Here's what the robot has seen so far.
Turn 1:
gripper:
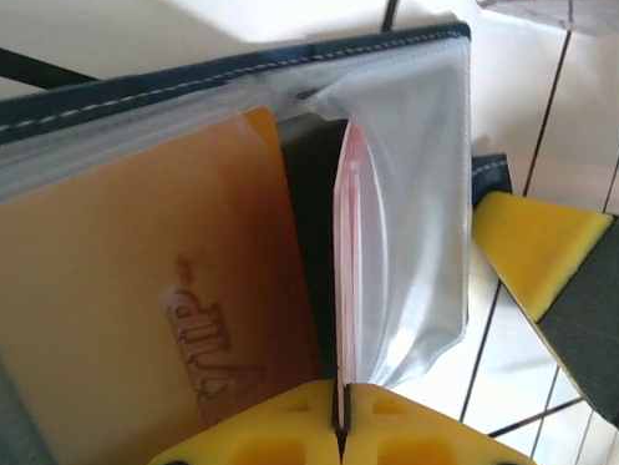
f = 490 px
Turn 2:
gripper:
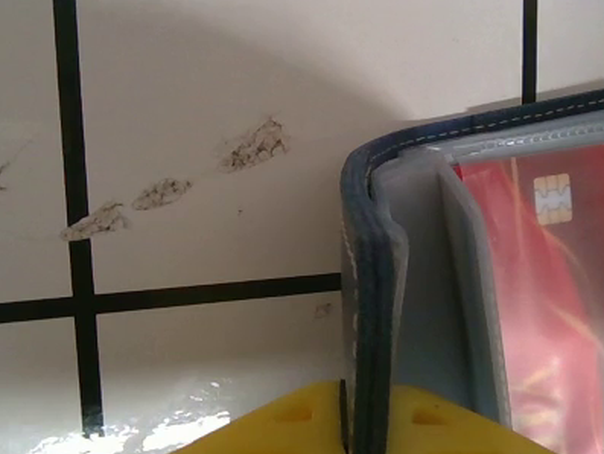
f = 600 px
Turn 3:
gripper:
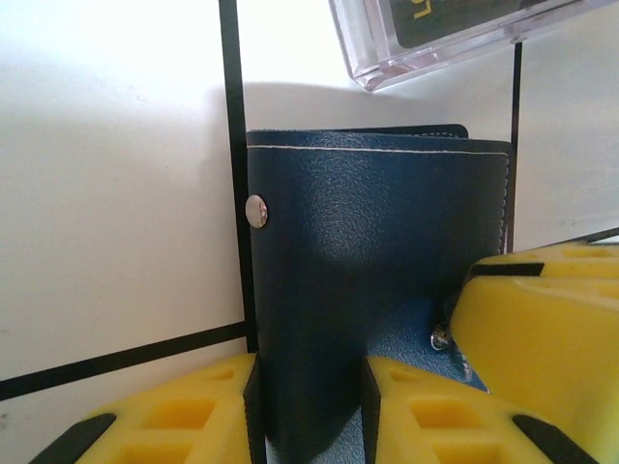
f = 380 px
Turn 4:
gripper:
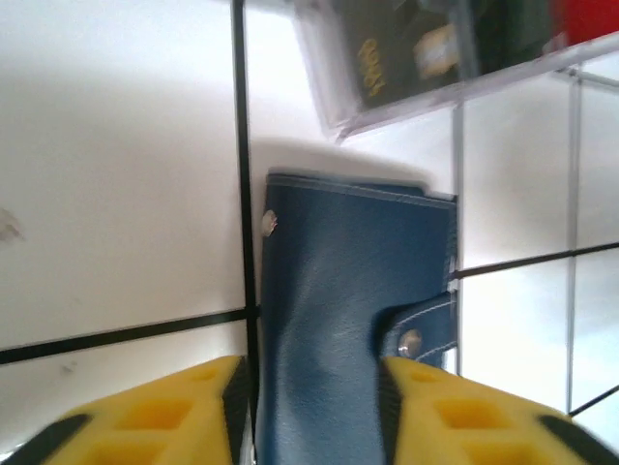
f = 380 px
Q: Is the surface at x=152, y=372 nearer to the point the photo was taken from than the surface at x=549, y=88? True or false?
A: True
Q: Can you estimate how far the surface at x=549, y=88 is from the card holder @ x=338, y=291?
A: Estimated: 17.5cm.
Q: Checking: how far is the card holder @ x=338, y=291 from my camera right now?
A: Maybe 11.6cm.
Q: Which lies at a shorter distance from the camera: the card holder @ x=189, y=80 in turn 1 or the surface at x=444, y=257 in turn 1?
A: the card holder @ x=189, y=80 in turn 1
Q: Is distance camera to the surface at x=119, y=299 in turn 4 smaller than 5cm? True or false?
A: False
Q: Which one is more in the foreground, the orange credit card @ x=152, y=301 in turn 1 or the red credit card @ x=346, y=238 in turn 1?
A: I'd say the orange credit card.
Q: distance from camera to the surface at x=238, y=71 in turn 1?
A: 9.3cm or so.
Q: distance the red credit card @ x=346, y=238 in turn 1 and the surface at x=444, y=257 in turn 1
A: About 4.0cm.
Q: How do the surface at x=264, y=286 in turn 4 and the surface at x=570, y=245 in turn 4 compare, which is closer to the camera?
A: The surface at x=264, y=286 in turn 4 is the nearer one.
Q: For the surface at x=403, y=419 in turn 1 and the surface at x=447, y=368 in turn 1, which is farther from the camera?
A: The surface at x=447, y=368 in turn 1 is further away.
